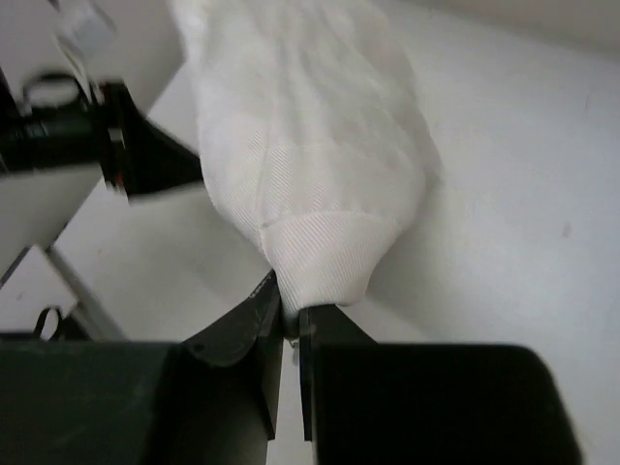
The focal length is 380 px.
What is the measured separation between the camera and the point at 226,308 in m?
0.554

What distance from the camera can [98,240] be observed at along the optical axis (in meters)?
0.691

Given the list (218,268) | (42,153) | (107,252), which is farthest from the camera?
(107,252)

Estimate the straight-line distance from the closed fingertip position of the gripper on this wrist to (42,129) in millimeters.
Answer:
318

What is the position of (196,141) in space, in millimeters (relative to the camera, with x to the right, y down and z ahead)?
(-199, -168, 661)

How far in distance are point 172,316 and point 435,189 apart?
428 mm

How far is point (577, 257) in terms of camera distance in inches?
16.00

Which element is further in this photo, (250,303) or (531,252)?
(531,252)

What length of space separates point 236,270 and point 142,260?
19.0 centimetres

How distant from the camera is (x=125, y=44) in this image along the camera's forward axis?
2.230 feet

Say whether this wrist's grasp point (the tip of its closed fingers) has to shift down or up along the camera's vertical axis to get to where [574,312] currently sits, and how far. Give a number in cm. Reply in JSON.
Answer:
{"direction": "down", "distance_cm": 6.2}

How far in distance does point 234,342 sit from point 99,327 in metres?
0.670

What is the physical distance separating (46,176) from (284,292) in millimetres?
780

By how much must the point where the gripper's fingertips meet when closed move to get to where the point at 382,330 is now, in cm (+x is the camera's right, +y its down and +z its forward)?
(9.4, 9.7, 31.5)

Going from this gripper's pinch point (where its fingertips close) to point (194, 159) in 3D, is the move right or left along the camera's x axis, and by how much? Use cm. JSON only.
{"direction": "left", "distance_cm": 10.9}

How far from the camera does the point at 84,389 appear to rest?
32 mm

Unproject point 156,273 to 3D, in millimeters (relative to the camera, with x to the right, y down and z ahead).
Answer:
(-252, 58, 620)

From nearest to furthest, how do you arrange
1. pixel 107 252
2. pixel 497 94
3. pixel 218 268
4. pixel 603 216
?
pixel 603 216 → pixel 497 94 → pixel 218 268 → pixel 107 252

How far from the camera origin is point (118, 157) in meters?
0.343

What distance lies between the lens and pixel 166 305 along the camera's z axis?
596 millimetres

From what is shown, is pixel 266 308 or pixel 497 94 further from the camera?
pixel 497 94

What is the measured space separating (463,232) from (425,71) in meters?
0.242

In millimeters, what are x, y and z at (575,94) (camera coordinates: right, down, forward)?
(317, -172, 447)

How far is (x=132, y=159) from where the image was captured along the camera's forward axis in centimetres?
34.6

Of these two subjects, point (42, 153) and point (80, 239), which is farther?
point (80, 239)

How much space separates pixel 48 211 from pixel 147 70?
343 mm

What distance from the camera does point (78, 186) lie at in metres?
0.760
